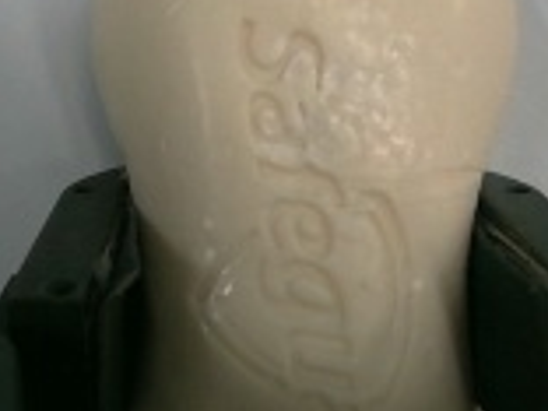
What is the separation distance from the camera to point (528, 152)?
117mm

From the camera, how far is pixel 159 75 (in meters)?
0.08

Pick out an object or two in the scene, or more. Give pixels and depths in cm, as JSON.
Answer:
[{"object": "soap", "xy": [303, 187], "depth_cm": 8.1}]

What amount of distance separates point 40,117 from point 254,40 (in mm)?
45

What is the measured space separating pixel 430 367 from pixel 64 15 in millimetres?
70

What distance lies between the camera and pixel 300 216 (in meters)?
0.08

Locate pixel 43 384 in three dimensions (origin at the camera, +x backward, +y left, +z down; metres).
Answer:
(-0.071, 0.022, 0.017)

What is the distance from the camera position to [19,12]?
108 mm

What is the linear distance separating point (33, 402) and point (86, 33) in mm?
58

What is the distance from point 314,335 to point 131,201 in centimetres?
2.6

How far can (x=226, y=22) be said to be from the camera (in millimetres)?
79

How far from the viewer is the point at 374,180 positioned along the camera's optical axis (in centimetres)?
8.2

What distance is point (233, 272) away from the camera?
0.08m

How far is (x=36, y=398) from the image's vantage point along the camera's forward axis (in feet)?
0.24

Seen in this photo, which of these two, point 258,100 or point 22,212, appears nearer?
point 258,100

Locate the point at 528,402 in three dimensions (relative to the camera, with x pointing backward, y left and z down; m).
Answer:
(-0.078, -0.025, 0.020)

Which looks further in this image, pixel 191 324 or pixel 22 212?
pixel 22 212
